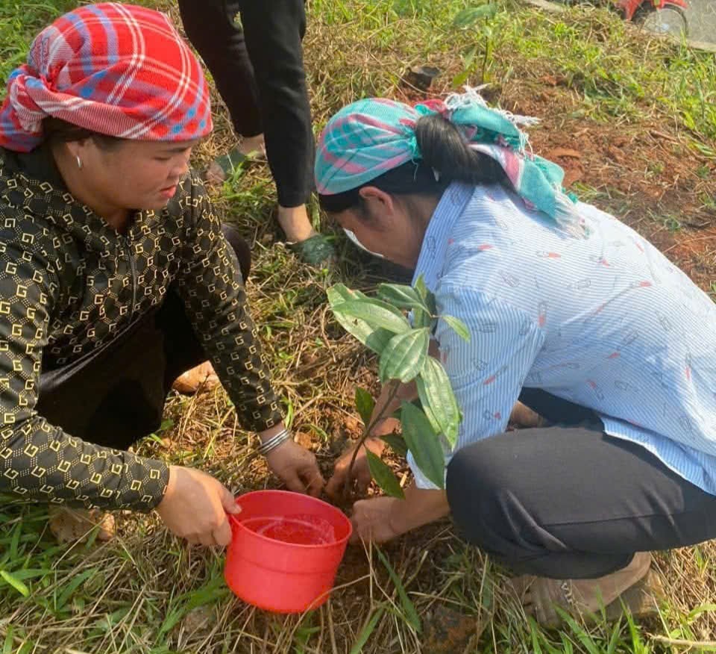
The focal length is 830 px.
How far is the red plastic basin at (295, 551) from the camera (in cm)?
145.4
